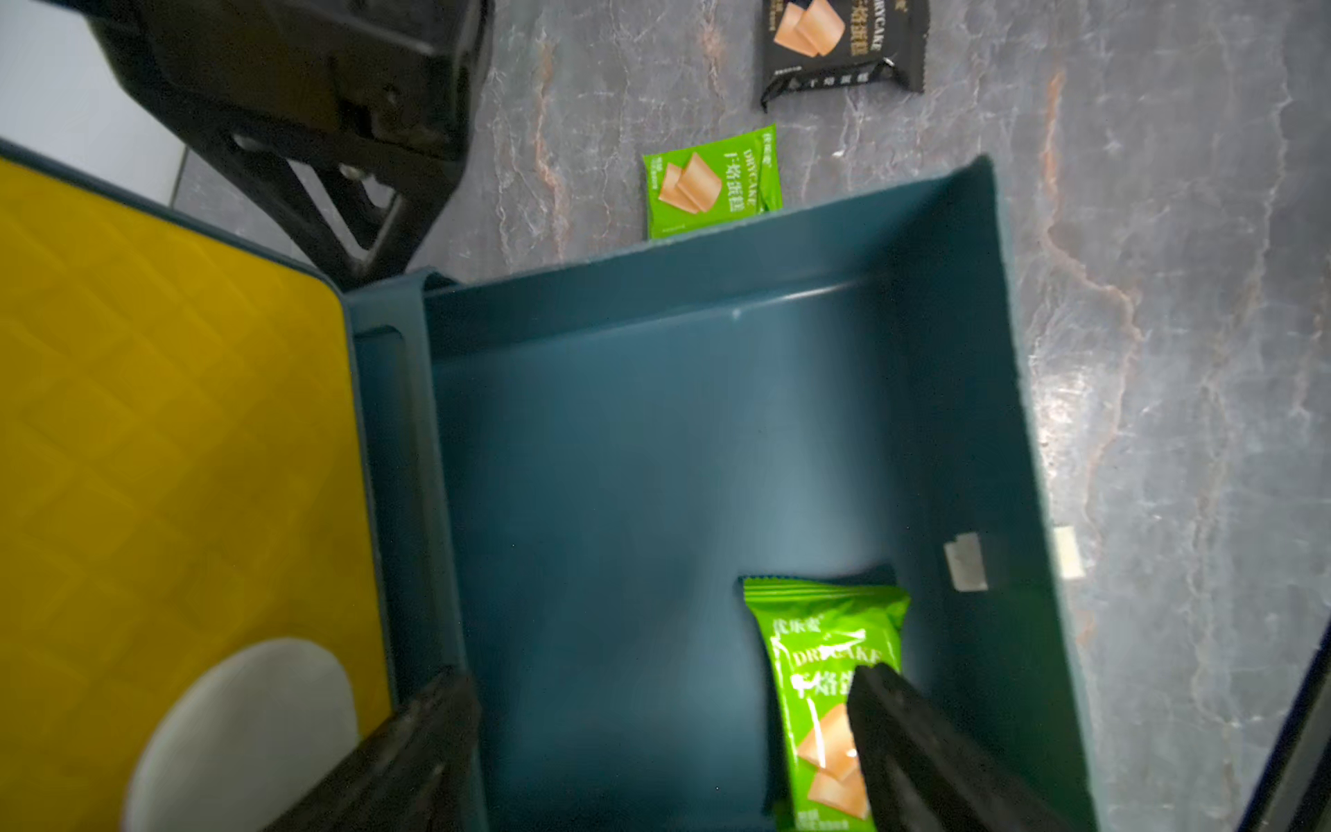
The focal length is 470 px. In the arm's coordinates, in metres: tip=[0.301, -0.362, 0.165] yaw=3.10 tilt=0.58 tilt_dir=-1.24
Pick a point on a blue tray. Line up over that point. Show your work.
Blue tray: pixel (672, 417)
Where the gripper would land: (712, 578)
Gap right in the image ≈ -0.014 m
Gap up in the image ≈ 0.057 m
Image right, in the arm's axes = (cos(yaw), sin(yaw)) = (cos(3.10), sin(3.10)) = (-0.999, 0.042)
Image up, in the arm's axes = (-sin(yaw), cos(yaw)) = (-0.042, -0.999)
Move = gap right · image right + gap up · image up = -0.014 · (-0.999, 0.042) + 0.057 · (-0.042, -0.999) = (0.012, -0.058) m
Goal = tip + move = (0.301, -0.362) + (0.012, -0.058) = (0.313, -0.420) m
Distance to move = √(0.012² + (-0.058)²) = 0.059 m
Lined up before the move (within 0.02 m)? 0.059 ≥ 0.02, so no
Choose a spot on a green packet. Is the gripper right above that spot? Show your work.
Green packet: pixel (714, 183)
Where the gripper would land: (712, 578)
Gap right in the image ≈ -0.003 m
Gap up in the image ≈ 0.176 m
Image right, in the arm's axes = (cos(yaw), sin(yaw)) = (cos(3.10), sin(3.10)) = (-0.999, 0.042)
Image up, in the arm's axes = (-sin(yaw), cos(yaw)) = (-0.042, -0.999)
Move = gap right · image right + gap up · image up = -0.003 · (-0.999, 0.042) + 0.176 · (-0.042, -0.999) = (-0.004, -0.176) m
Goal = tip + move = (0.301, -0.362) + (-0.004, -0.176) = (0.297, -0.538) m
Distance to move = √((-0.004)² + (-0.176)²) = 0.176 m
Lined up (within 0.02 m)? 0.176 ≥ 0.02, so no
